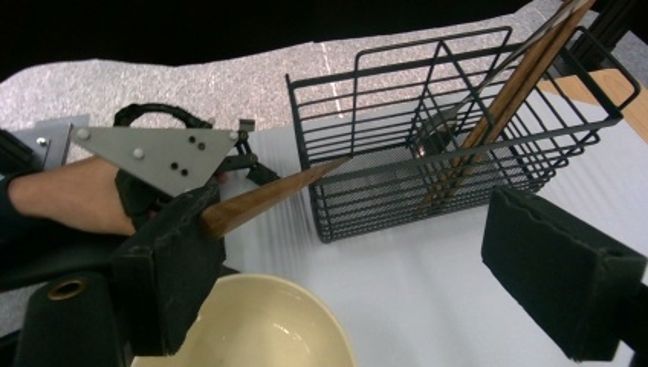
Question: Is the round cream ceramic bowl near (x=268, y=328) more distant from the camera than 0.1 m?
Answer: yes

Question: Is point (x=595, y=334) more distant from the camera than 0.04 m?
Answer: yes

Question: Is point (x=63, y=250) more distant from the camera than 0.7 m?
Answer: no

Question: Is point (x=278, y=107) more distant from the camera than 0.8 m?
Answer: yes

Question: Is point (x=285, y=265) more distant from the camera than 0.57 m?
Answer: no

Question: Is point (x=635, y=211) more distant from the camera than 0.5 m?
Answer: no

